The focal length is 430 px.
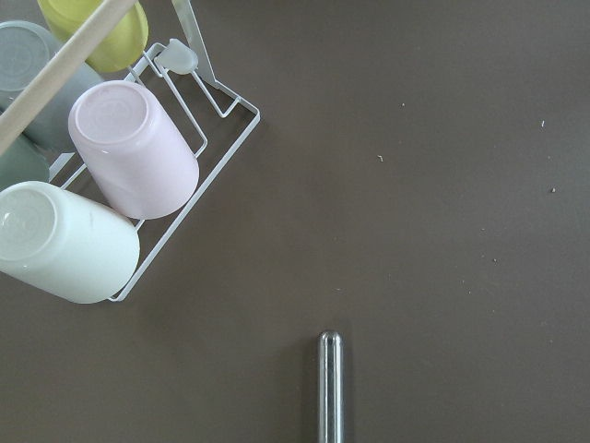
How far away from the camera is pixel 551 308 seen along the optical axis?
41.3 cm

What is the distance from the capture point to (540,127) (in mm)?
447

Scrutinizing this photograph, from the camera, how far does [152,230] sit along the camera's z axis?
418 mm

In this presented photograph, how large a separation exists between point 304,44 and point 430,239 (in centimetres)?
24.3

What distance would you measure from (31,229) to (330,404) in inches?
10.69

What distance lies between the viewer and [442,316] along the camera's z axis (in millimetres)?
409

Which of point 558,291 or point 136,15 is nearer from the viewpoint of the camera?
point 136,15

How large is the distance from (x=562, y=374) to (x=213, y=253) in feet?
1.15

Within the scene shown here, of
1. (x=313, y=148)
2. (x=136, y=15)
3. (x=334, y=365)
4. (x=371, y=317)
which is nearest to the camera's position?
(x=136, y=15)

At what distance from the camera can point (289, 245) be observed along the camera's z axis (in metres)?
0.42

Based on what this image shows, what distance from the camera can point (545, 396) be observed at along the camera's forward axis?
39.8 cm

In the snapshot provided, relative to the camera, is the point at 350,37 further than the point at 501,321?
Yes

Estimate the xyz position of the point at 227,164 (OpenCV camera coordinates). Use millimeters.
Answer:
(-69, -60, 432)

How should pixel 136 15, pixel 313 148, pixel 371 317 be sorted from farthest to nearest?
pixel 313 148 → pixel 371 317 → pixel 136 15

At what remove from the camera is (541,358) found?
0.40 meters

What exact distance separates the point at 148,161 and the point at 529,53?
41.9 cm

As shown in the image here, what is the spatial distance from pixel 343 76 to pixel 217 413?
0.35 metres

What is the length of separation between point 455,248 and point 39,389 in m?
0.41

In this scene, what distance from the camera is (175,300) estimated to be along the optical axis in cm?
40.6

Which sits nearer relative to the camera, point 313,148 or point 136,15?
point 136,15

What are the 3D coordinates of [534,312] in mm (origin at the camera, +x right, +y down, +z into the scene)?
(230, 85, 412)

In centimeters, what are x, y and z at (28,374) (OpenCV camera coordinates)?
(-24.5, 13.8, 39.1)

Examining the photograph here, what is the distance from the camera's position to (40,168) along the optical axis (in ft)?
1.09
